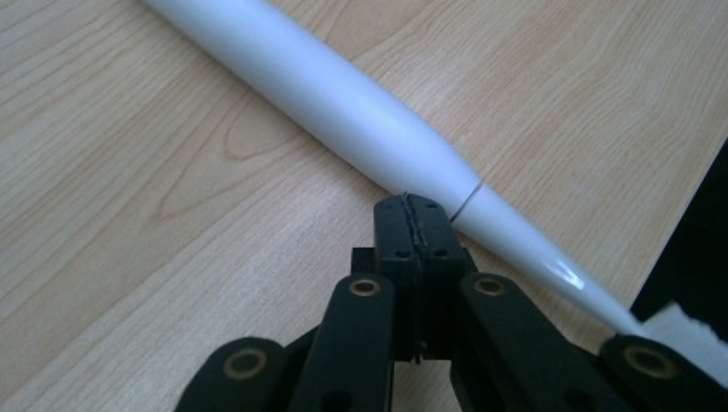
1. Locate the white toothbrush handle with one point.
(344, 103)
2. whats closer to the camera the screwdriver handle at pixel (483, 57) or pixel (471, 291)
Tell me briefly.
I don't see any screwdriver handle in this image.
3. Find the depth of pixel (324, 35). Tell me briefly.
I'd estimate 5.5 in.
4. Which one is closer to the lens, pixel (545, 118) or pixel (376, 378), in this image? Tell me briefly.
Pixel (376, 378) is closest.
